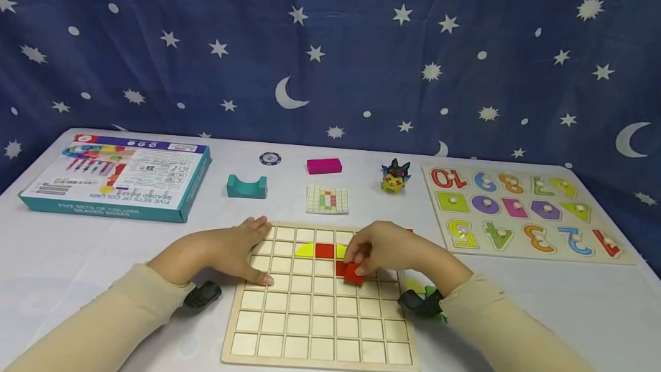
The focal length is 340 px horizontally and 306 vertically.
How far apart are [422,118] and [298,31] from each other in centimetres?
27.6

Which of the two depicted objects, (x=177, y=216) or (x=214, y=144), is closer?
(x=177, y=216)

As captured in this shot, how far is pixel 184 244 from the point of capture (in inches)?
14.17

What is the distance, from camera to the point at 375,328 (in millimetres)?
405

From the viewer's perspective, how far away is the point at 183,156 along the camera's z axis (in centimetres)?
56.3

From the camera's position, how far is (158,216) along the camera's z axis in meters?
0.485

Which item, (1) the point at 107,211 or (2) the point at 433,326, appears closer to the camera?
(2) the point at 433,326

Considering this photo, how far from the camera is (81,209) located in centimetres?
47.4

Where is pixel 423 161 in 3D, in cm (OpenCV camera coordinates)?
(18.4, -5.4, 69.9)

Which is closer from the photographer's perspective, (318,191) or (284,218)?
(284,218)

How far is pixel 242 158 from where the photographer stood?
630 mm

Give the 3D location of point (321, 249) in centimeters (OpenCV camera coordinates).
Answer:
(-1.3, 10.1, 48.6)

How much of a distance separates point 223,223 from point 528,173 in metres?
0.590

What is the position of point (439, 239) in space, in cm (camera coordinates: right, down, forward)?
(16.8, 9.1, 53.3)

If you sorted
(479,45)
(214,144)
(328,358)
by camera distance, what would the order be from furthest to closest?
(214,144) → (479,45) → (328,358)

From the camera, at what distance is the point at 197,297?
374 millimetres

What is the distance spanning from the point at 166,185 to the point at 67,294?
7.78 inches

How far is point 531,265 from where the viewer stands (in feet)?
1.722

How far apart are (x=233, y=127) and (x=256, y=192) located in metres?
0.179

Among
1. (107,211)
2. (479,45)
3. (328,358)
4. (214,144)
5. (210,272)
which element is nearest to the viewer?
(328,358)

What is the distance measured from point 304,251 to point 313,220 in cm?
7.0

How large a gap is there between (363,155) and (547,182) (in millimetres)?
358

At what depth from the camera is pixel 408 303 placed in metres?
0.399
